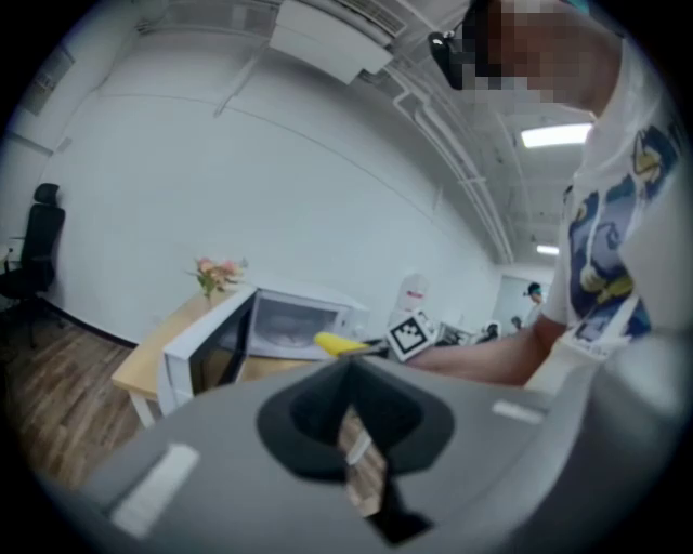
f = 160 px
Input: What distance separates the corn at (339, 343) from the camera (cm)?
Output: Around 35.0 centimetres
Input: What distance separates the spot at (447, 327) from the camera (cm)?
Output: Around 269.4 centimetres
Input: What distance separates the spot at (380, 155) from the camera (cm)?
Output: Around 155.7 centimetres
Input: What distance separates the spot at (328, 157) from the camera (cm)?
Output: Around 128.5 centimetres
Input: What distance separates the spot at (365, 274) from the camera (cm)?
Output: Around 166.2 centimetres
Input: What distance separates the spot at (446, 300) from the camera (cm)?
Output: Around 265.1 centimetres
